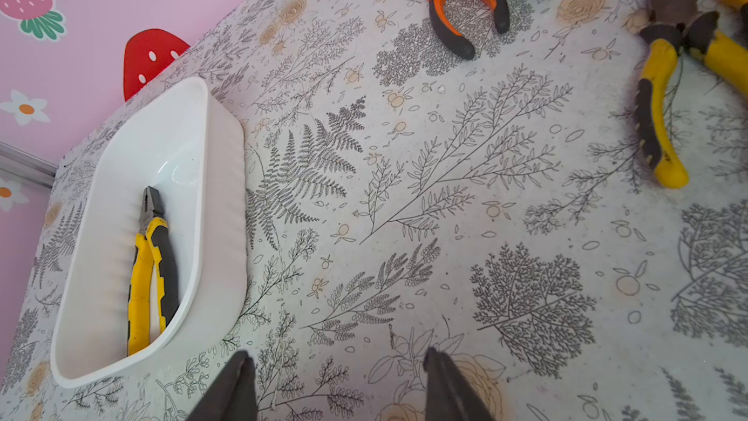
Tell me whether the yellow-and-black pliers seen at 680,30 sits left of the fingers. No
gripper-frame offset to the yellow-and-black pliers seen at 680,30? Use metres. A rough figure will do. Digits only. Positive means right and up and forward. (0.18, 0.06, 0.15)
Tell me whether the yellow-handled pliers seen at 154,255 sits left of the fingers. Yes
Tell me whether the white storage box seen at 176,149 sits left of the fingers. Yes
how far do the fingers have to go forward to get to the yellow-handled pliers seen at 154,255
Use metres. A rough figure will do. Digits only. 0.20
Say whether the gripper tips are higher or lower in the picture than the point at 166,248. Lower
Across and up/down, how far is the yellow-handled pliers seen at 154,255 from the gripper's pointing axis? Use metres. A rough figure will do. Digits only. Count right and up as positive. (-0.18, -0.14)
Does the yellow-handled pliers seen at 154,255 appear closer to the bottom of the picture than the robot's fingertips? No
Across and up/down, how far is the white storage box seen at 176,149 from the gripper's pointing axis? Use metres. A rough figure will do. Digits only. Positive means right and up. (-0.20, -0.09)
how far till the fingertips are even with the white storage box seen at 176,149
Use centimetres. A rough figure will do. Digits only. 31
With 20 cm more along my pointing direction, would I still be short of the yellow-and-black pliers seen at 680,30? No
